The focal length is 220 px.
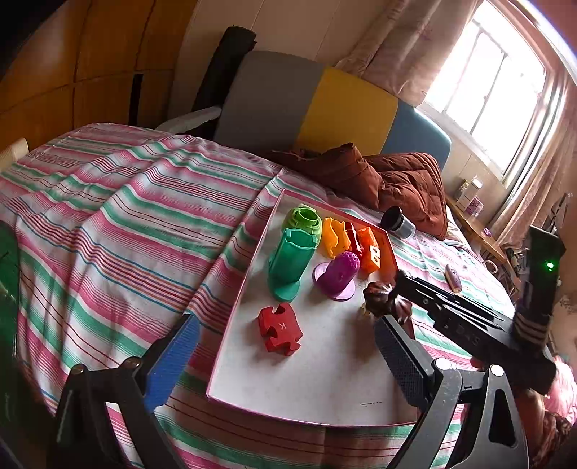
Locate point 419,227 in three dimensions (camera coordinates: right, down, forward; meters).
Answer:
(0.348, -0.065, 0.502)

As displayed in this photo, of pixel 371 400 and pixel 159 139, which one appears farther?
pixel 159 139

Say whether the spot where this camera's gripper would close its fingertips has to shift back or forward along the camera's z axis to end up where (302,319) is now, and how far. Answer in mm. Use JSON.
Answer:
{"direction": "forward", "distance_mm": 85}

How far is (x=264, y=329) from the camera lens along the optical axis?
7.18 inches

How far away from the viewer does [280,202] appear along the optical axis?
33.7 centimetres

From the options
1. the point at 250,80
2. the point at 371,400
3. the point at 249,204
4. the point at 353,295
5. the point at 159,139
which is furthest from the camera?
the point at 250,80

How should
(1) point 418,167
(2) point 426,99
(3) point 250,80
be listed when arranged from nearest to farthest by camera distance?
(1) point 418,167 < (3) point 250,80 < (2) point 426,99

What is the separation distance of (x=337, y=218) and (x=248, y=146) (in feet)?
2.538

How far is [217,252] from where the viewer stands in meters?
0.246

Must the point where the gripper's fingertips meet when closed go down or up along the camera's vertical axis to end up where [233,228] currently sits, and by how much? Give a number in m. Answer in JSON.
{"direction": "up", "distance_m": 0.065}

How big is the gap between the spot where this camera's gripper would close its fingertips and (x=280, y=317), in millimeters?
65

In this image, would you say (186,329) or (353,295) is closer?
(186,329)

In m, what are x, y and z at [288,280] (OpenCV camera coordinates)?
(0.002, 0.031, 0.234)

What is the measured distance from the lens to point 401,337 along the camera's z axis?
85 mm

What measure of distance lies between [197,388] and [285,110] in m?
1.010

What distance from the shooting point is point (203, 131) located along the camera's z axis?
2.972ft

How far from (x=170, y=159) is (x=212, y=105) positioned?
767 millimetres

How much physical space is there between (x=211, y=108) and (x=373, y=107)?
730 millimetres

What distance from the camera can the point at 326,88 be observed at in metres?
0.773

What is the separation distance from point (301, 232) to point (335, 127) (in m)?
0.850

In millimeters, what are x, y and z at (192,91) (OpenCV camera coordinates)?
(-571, -978, 997)

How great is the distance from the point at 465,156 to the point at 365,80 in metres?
0.904

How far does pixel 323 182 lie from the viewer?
1.516ft

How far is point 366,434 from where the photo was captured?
14.0 centimetres

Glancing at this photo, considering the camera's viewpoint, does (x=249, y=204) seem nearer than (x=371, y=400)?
No

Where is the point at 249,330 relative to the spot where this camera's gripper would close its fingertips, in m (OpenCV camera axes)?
(-0.033, 0.036, 0.058)

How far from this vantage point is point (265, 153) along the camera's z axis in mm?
521
